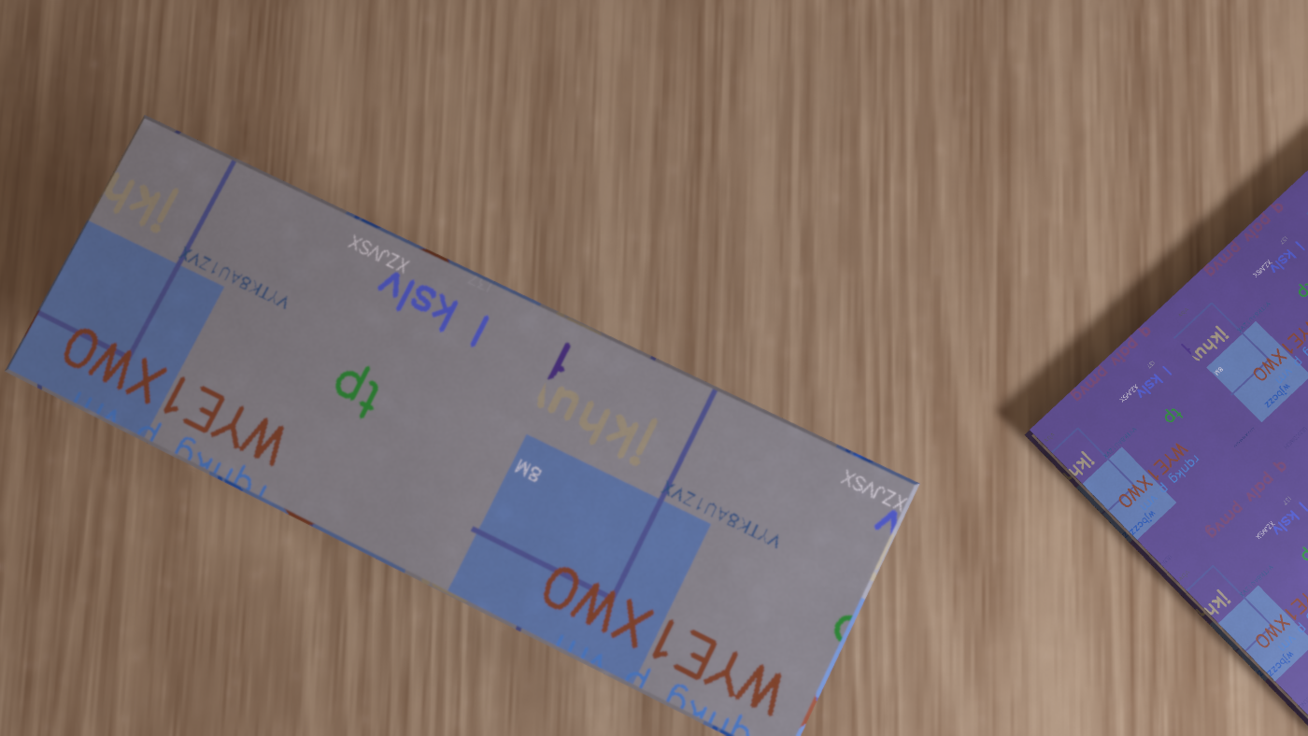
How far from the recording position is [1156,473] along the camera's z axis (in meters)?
0.637

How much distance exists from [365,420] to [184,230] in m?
0.057

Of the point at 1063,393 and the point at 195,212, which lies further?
the point at 1063,393

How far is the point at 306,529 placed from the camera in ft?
2.201

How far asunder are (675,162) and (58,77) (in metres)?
0.247

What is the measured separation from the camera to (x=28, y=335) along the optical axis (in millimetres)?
376

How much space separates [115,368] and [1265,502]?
1.379ft

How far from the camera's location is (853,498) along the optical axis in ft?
1.174

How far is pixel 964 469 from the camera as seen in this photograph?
2.155 ft

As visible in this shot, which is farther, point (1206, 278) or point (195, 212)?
point (1206, 278)

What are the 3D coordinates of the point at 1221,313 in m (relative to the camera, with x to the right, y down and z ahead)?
(0.204, -0.020, 0.645)

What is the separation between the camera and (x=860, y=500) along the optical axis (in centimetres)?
35.8

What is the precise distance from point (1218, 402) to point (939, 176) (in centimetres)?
13.1

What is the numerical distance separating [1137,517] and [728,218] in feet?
0.608

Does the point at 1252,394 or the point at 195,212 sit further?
the point at 1252,394

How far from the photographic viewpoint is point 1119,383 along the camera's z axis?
2.112 ft

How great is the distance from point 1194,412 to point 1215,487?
27mm

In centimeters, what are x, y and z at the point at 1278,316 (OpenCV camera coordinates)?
(22.4, -1.9, 64.3)

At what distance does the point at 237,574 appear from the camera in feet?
2.198

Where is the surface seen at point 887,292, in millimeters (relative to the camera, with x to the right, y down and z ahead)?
(87, -28, 670)

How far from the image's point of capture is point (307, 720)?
65.9cm
